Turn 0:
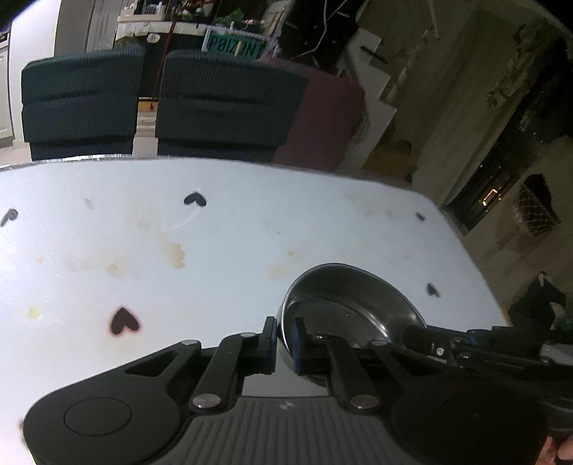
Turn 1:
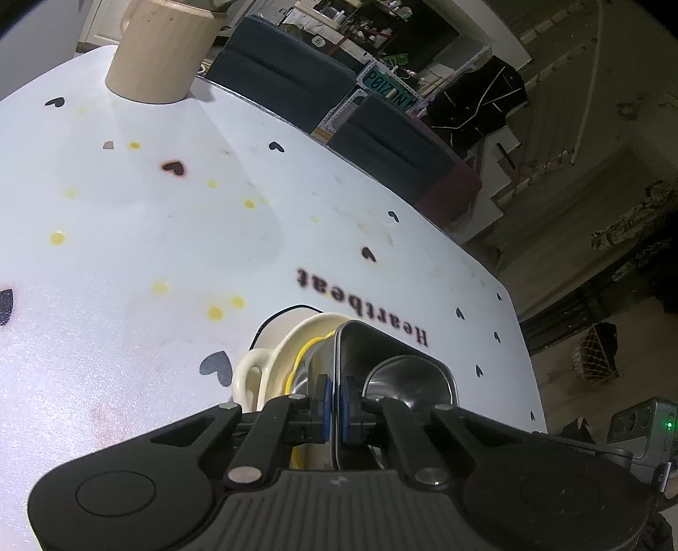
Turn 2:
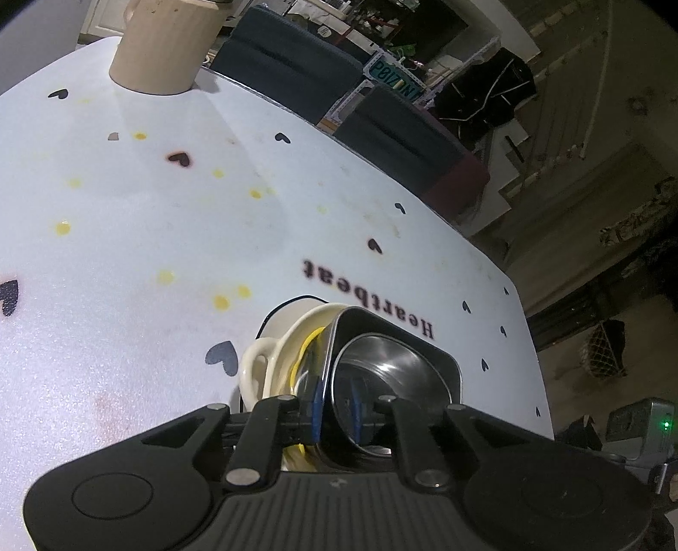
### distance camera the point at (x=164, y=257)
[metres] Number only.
0.255

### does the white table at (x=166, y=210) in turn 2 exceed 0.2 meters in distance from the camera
Yes

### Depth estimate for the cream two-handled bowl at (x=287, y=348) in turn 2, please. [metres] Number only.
0.216

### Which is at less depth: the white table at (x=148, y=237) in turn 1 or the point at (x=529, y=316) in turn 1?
white table at (x=148, y=237) in turn 1

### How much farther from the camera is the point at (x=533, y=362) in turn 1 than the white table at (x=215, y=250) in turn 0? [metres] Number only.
2.122

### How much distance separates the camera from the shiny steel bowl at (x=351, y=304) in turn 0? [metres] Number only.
0.205

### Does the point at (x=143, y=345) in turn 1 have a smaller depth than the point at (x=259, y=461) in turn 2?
No

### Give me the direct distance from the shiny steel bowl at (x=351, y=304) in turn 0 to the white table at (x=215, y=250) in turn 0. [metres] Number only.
0.155

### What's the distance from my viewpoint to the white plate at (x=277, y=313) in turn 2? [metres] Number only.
0.247

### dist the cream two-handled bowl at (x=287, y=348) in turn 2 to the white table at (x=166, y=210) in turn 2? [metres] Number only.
0.190

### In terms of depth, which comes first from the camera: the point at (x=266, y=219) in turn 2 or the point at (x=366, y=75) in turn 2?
point at (x=266, y=219) in turn 2

